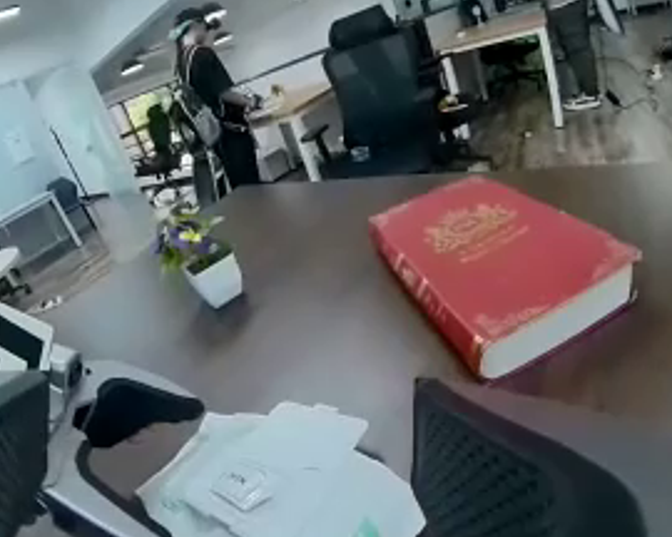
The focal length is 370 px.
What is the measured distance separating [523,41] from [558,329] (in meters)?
4.302

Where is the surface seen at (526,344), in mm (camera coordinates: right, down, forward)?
(156, 64, 312)

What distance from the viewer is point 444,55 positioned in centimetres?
238.1

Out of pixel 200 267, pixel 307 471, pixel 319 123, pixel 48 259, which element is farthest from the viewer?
pixel 48 259

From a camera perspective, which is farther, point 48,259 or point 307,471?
point 48,259

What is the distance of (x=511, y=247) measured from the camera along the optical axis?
1.268 ft

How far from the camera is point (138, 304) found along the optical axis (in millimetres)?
618

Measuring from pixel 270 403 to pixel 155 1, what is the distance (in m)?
4.574

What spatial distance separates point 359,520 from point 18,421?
21.7 cm

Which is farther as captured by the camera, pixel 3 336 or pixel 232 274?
pixel 232 274

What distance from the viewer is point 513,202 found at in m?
0.452

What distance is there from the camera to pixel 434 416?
0.271 feet

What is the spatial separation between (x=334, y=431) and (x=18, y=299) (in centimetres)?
440.9

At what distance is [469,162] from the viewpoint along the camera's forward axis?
7.893 feet

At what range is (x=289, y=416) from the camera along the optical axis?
0.323 meters

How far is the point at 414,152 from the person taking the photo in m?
1.744

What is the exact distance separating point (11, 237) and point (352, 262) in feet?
16.353

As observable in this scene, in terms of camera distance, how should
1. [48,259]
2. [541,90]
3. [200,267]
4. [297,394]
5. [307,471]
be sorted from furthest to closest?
[48,259] > [541,90] > [200,267] > [297,394] > [307,471]

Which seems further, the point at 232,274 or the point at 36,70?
the point at 36,70

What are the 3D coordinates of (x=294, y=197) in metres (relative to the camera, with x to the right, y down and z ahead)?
(-0.090, -0.160, 0.841)

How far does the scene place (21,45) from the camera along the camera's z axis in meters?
3.355

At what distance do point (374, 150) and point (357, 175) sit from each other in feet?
0.802

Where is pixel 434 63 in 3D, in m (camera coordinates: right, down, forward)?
(0.673, -1.250, 2.194)
